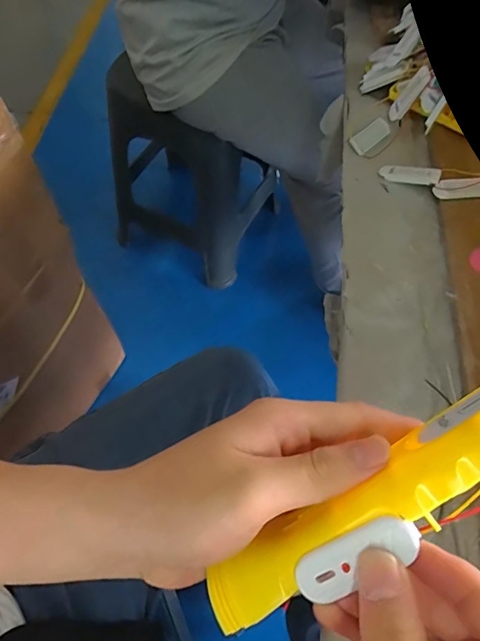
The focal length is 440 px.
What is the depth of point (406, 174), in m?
0.443
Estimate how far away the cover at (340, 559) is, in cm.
16.5
